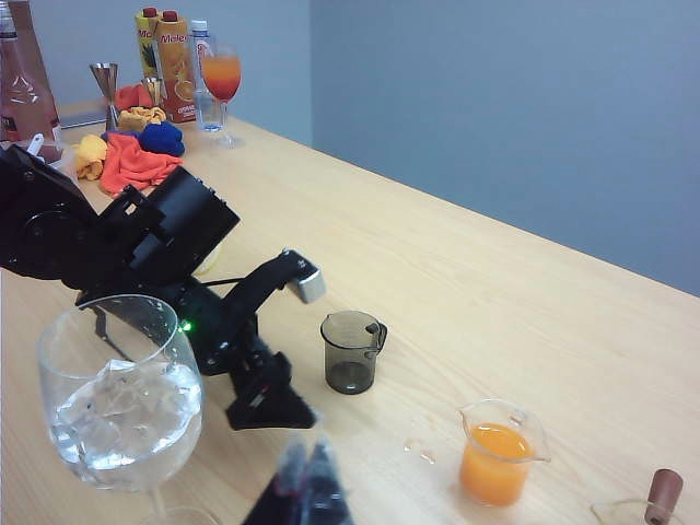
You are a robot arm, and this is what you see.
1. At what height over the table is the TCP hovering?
about 0.281 m
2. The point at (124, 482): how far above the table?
about 0.133 m
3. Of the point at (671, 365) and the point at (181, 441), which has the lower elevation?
the point at (671, 365)
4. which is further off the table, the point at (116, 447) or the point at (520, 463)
the point at (116, 447)
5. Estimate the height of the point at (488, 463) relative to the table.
about 0.045 m
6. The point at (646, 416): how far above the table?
about 0.000 m
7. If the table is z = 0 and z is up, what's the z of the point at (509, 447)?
about 0.043 m
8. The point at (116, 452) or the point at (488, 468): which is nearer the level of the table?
the point at (488, 468)
